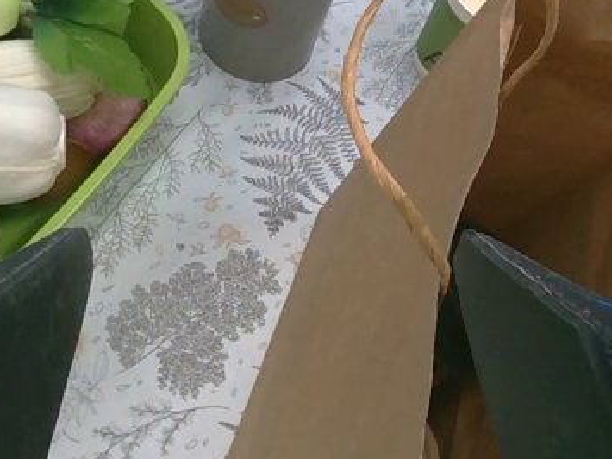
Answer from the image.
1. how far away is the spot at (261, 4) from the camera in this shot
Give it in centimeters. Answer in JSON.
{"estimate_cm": 48.8}
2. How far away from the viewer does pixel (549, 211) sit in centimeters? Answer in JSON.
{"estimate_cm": 42.7}
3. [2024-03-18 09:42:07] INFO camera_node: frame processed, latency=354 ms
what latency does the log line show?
the log line shows a latency of 354 ms.
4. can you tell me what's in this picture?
a gripper is reaching around the edge of a brown paper bag with a twisted handle, with a green container of vegetables and a couple of cups nearby on a plant-patterned cloth.
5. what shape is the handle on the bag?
a curved loop
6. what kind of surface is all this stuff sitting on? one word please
tablecloth
